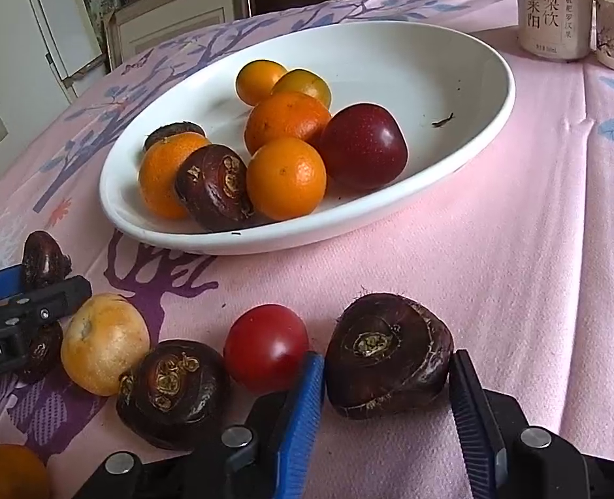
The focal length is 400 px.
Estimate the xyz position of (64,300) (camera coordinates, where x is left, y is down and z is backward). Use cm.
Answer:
(12.9, 2.5, -18.3)

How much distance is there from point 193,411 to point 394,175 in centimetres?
12.5

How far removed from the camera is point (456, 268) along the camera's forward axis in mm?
152

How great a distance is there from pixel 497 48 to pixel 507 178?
0.611 ft

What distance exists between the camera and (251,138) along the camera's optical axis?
194 mm

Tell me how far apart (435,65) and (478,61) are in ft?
0.13

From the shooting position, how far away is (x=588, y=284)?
124mm

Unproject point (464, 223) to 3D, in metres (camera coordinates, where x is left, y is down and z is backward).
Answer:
(-0.068, -0.012, -0.166)

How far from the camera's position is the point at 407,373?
4.11 inches

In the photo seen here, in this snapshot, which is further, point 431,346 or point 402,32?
point 402,32

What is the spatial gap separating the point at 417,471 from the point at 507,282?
0.08 meters

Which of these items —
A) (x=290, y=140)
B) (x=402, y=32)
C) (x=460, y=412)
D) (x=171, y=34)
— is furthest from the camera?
(x=171, y=34)

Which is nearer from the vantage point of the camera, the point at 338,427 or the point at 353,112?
the point at 338,427

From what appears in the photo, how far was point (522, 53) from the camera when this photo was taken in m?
0.27

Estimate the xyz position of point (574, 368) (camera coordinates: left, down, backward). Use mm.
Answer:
(-86, 39, -106)

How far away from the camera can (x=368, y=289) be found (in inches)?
6.23

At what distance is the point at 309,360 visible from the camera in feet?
0.37

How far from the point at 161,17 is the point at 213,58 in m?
0.96

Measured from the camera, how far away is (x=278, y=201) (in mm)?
163

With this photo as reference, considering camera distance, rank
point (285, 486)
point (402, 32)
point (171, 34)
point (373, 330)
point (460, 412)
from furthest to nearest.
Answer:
1. point (171, 34)
2. point (402, 32)
3. point (373, 330)
4. point (460, 412)
5. point (285, 486)

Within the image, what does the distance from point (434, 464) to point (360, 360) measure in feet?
0.13

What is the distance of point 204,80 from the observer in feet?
1.02
